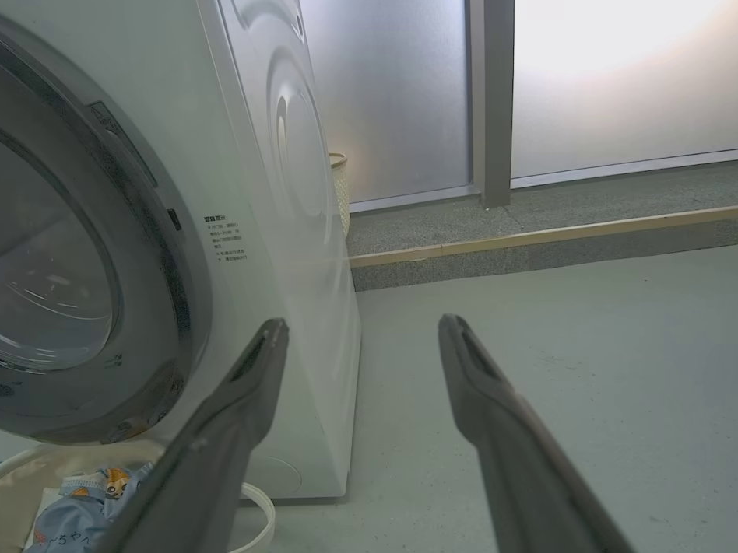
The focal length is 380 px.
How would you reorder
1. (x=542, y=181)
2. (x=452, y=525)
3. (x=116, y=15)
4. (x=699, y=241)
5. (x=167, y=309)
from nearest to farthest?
(x=116, y=15) < (x=167, y=309) < (x=452, y=525) < (x=699, y=241) < (x=542, y=181)

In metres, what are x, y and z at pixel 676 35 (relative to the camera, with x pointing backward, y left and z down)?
(-1.118, -0.931, -0.730)

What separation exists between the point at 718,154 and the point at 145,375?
1.761 meters

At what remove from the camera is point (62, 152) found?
308 mm

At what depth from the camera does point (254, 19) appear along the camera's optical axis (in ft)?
1.288

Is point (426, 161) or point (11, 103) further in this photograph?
point (426, 161)

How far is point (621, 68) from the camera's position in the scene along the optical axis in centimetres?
116.8

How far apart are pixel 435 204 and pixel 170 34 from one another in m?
1.162

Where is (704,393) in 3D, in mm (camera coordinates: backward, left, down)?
(-676, -602, 211)

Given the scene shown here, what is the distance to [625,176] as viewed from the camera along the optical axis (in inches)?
52.71

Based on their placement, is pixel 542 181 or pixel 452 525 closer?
pixel 452 525

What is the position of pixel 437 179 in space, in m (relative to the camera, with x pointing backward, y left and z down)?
(-1.370, -0.242, -0.347)

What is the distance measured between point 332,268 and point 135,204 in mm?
393

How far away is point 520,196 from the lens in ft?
4.338

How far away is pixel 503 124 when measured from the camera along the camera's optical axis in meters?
1.158

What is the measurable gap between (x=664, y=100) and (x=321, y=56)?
110.7cm

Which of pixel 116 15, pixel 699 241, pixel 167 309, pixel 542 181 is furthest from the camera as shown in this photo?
pixel 542 181

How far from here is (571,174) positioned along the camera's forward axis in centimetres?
130.7

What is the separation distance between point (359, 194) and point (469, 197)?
15.48 inches

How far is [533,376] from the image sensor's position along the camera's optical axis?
781mm

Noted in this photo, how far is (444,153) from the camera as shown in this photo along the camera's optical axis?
132.5 cm

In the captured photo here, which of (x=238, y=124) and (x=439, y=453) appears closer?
(x=238, y=124)

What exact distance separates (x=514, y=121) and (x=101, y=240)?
1.245 meters
